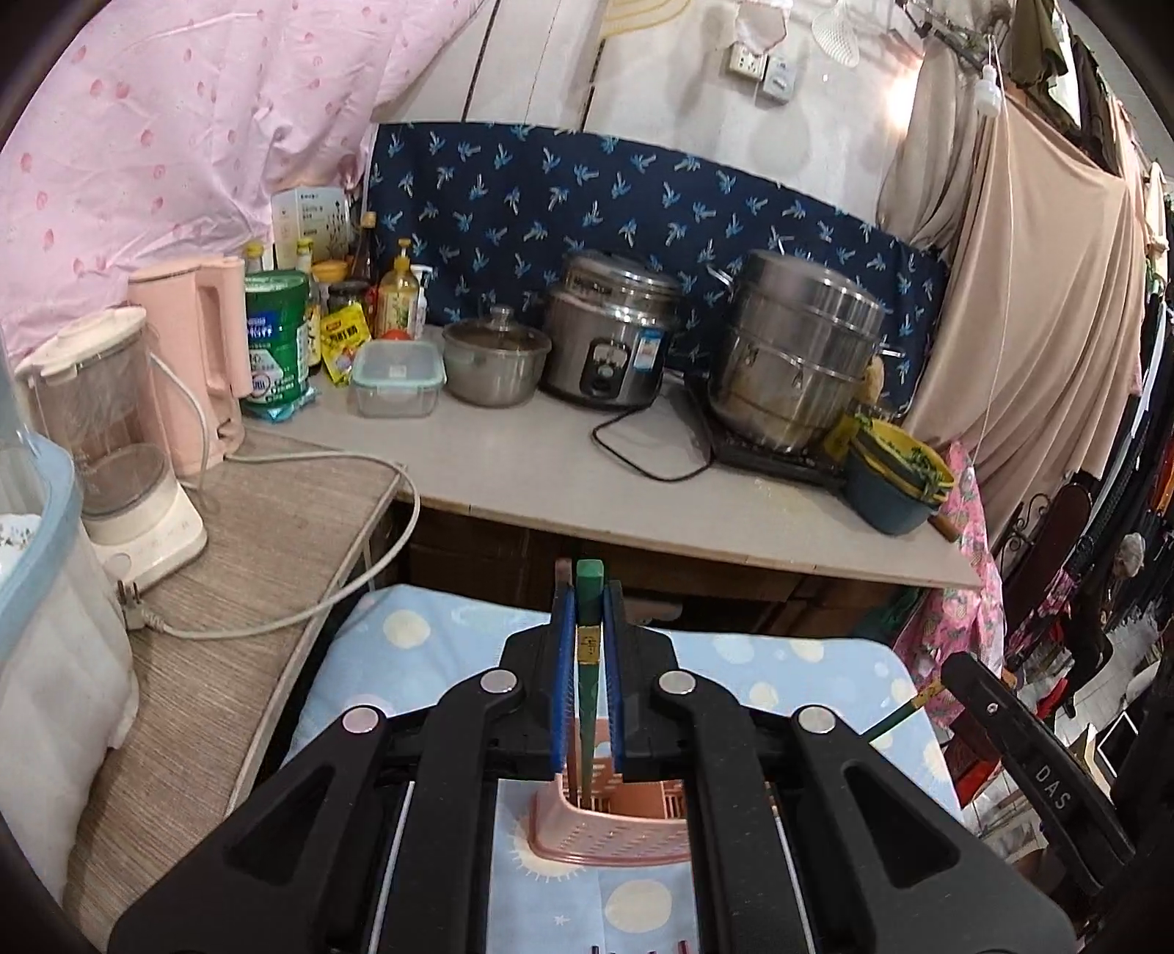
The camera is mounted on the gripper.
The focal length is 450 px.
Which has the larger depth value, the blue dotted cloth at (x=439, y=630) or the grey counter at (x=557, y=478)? The grey counter.
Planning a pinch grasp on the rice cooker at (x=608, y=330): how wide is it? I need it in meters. 0.225 m.
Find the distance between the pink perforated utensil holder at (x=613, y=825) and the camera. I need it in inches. 7.3 in.
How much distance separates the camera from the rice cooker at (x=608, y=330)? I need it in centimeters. 72.2 cm.
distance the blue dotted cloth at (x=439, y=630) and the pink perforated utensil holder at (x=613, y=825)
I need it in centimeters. 27.7 cm.
